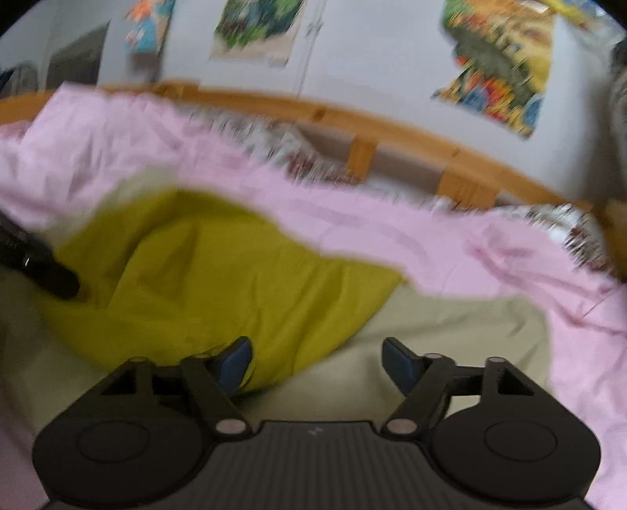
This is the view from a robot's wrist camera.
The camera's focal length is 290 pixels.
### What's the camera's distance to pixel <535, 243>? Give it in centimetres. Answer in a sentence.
The range from the camera to pixel <535, 243> is 30.8 cm.

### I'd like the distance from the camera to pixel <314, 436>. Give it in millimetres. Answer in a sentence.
In camera coordinates, pixel <314, 436> has a depth of 54 mm.

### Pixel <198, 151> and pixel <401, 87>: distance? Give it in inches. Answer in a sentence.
The actual distance between pixel <198, 151> and pixel <401, 87> is close to 16.8 in.

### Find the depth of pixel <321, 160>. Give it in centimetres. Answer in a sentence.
The distance from the camera to pixel <321, 160> is 55.5 cm.

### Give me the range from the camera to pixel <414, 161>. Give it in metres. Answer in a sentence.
Pixel <414, 161> is at a depth of 0.520 m.

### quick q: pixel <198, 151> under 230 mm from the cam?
No

